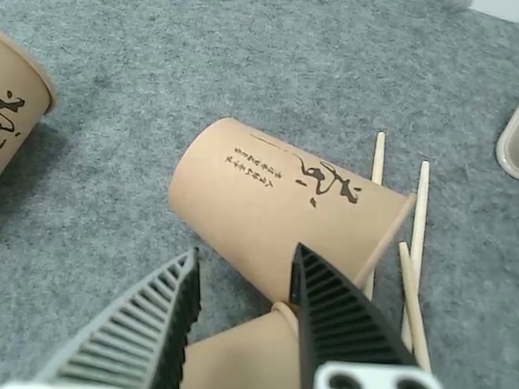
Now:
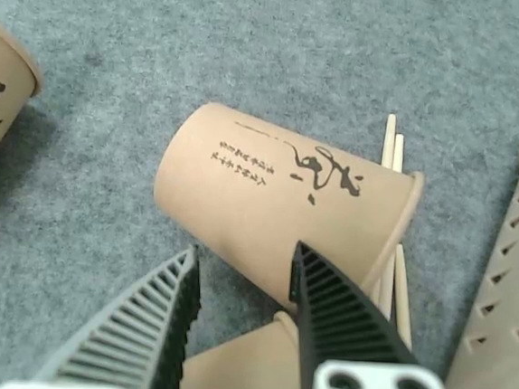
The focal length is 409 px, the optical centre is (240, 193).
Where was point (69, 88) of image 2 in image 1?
[79, 107]
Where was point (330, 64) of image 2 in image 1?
[320, 87]
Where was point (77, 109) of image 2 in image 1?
[86, 126]
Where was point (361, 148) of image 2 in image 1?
[350, 162]
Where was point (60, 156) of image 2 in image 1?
[69, 168]
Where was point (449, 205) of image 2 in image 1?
[434, 214]
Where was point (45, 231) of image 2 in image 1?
[55, 235]
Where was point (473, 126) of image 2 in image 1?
[454, 142]
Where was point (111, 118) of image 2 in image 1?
[118, 134]
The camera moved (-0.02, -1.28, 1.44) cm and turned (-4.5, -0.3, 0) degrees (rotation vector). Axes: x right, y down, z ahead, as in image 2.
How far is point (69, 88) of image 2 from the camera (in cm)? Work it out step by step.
Match in image 1: (79, 107)
Lens distortion: small
Without the rotation = (79, 107) rotated by (4.5, 0.3, 0) degrees = (78, 73)
Disparity in y = 73 − 88 = -15 px
Pixels from centre = 73 − 193 = -120 px
Depth = (focal length × move down − pixels from centre × move ahead) ÷ disparity = (409 × (-1.28) − (-120) × 1.44) ÷ (-15) = (-523.52 − (-172.8)) ÷ (-15) = -350.72 ÷ (-15) = 23.4 cm
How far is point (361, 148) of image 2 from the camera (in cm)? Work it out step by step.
Match in image 1: (350, 162)
Lens distortion: small
Without the rotation = (350, 162) rotated by (4.5, 0.3, 0) degrees = (353, 129)
Disparity in y = 129 − 148 = -19 px
Pixels from centre = 129 − 193 = -64 px
Depth = (focal length × move down − pixels from centre × move ahead) ÷ disparity = (409 × (-1.28) − (-64) × 1.44) ÷ (-19) = (-523.52 − (-92.16)) ÷ (-19) = -431.36 ÷ (-19) = 22.7 cm
